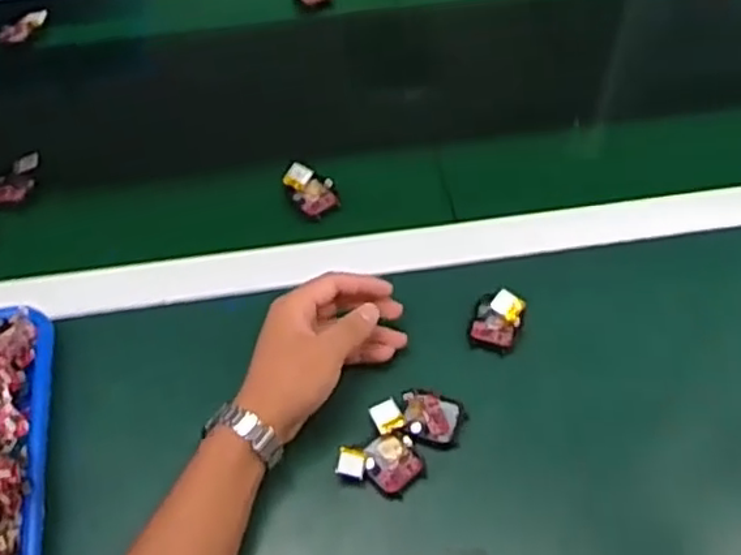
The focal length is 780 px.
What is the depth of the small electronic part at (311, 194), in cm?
68.7
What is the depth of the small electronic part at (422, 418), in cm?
56.2
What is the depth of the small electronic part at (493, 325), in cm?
60.2
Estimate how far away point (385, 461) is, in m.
0.536
